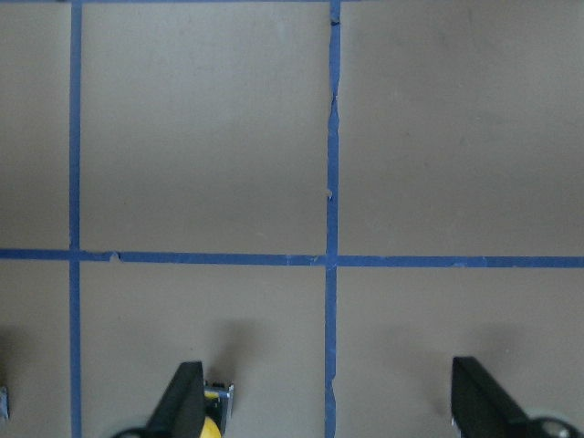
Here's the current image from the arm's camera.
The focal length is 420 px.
How far is the button seen at (215, 409) from where the fingertips are (millimeters)? Reply in plain English.
Distance from the fingertips to the button seen at (215, 409): 234 millimetres.
